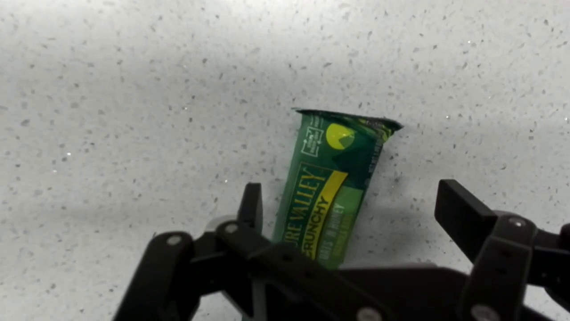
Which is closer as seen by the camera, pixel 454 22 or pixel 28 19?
pixel 28 19

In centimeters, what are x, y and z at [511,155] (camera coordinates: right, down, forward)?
(13.6, -0.1, 19.8)

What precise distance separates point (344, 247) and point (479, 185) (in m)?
0.097

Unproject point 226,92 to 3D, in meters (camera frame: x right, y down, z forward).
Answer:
(-0.032, -0.034, 0.171)

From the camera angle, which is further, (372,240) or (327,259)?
(372,240)

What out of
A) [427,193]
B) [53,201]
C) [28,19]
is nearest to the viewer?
[28,19]

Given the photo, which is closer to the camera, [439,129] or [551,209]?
[439,129]

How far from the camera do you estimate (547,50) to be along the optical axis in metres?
0.186

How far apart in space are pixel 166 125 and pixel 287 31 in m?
0.080

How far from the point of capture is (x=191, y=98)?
0.170 m

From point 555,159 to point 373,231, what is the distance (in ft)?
0.401

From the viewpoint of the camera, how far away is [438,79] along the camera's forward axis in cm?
18.2

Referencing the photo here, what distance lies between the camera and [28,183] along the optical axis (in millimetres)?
171

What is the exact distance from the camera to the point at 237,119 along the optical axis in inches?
6.89

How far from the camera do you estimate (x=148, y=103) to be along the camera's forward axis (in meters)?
0.168

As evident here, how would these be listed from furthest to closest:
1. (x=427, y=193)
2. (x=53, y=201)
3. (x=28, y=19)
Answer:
(x=427, y=193) > (x=53, y=201) > (x=28, y=19)

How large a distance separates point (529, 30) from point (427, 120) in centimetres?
7.4

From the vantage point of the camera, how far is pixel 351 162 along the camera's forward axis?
0.538ft

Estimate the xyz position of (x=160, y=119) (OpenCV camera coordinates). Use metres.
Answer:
(-0.067, -0.019, 0.171)

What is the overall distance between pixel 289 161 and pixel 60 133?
0.120m

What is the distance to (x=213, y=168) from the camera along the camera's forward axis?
0.180 meters

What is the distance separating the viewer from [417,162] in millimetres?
193

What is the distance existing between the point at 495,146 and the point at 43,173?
25.5 centimetres
